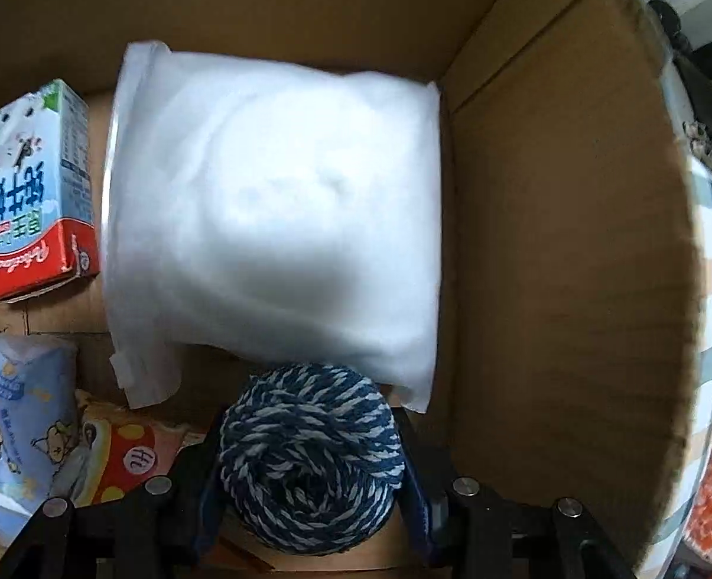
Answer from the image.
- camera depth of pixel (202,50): 12cm
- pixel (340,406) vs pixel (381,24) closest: pixel (340,406)
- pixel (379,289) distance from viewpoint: 9cm
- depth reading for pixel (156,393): 10cm
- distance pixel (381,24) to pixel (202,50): 7cm
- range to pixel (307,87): 8cm
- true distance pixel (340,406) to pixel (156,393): 6cm
